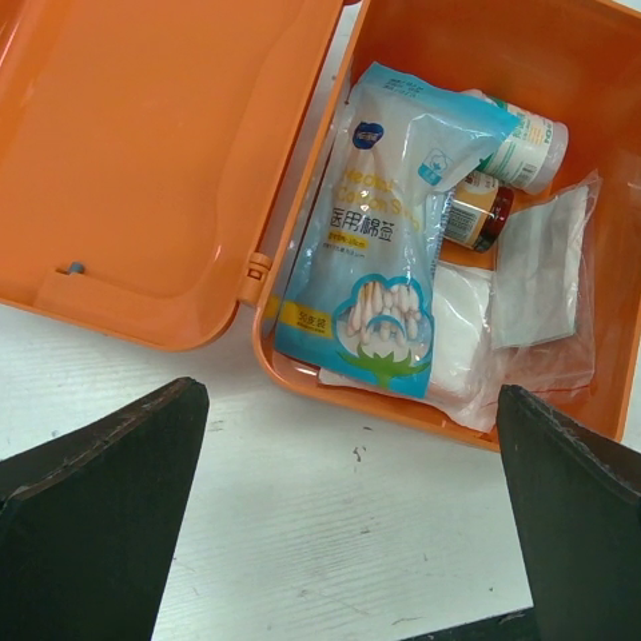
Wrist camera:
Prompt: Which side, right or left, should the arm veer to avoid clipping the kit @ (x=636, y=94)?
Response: left

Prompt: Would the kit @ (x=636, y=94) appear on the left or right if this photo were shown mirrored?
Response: left

